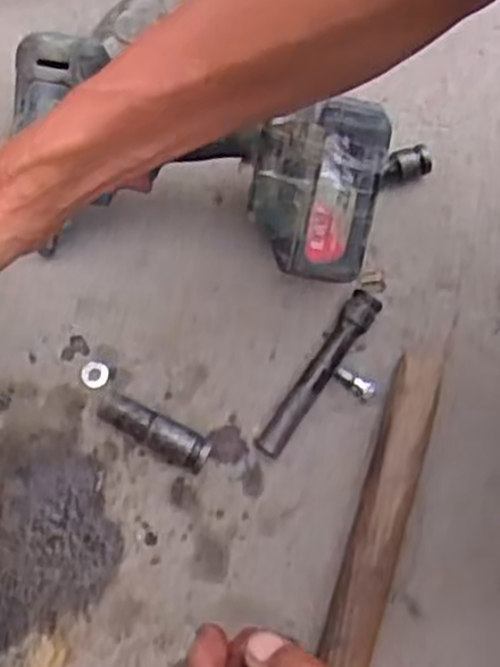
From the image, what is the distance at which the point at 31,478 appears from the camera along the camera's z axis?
1.912ft

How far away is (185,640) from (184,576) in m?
0.038

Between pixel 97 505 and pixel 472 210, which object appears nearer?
pixel 97 505

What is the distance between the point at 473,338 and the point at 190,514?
0.750 ft

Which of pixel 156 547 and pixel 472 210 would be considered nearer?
pixel 156 547

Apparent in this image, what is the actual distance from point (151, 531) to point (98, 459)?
0.059 m

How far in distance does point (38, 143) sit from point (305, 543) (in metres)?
0.318

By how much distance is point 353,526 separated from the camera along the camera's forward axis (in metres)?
0.570

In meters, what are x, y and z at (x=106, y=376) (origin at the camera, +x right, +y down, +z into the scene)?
(-0.099, 0.029, 0.603)

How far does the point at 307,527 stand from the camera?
58.6 centimetres

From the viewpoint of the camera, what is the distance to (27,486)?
58.1 cm

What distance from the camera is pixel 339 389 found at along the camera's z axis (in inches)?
24.00

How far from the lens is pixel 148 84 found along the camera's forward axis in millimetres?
395

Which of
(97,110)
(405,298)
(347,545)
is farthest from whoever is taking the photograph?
(405,298)

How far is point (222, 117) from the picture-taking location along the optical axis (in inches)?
16.48

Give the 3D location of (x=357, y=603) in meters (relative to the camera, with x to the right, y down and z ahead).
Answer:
(0.064, 0.161, 0.546)

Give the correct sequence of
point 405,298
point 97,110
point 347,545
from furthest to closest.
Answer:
point 405,298
point 347,545
point 97,110

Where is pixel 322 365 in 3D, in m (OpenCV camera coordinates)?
(0.048, 0.021, 0.596)

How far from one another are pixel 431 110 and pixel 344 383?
0.222m

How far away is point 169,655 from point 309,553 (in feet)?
0.353

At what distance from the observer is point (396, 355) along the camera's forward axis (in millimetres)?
617

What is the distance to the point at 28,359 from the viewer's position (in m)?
0.602

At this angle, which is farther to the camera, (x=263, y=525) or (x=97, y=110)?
(x=263, y=525)
